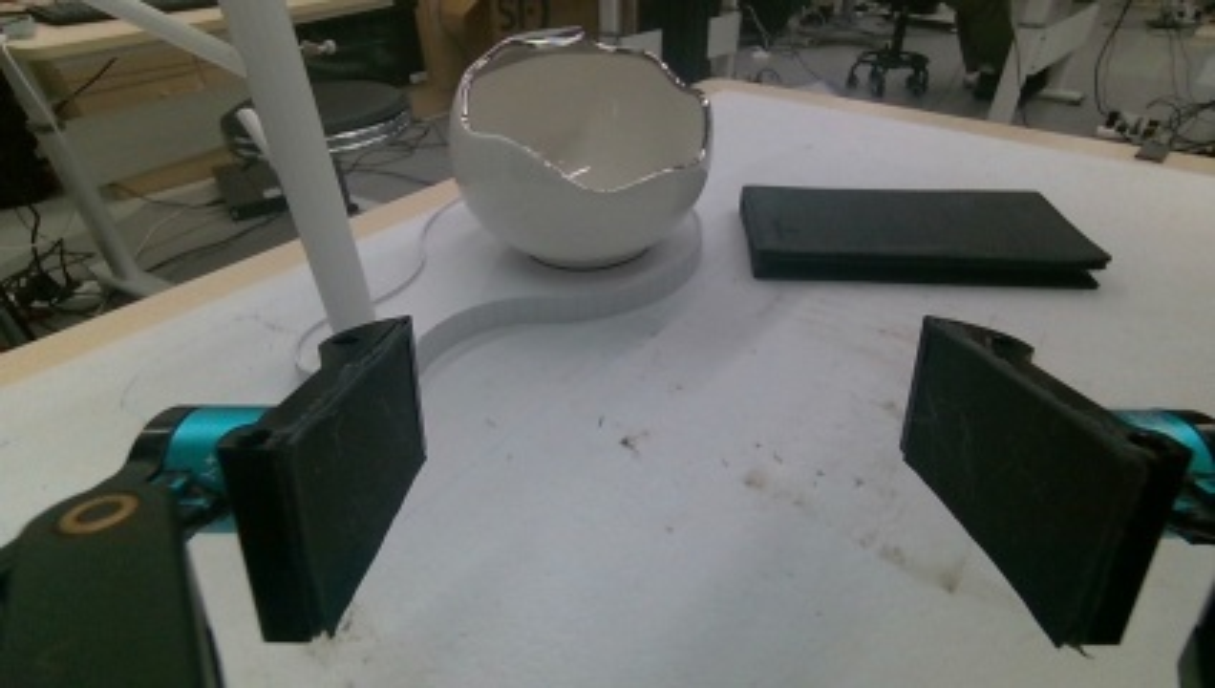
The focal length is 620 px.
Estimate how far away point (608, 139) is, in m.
0.367
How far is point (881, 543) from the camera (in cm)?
20.9
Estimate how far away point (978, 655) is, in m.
0.178
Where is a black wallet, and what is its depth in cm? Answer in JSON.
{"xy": [875, 236], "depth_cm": 34.9}
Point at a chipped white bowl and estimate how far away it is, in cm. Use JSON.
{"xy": [580, 121], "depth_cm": 36.4}
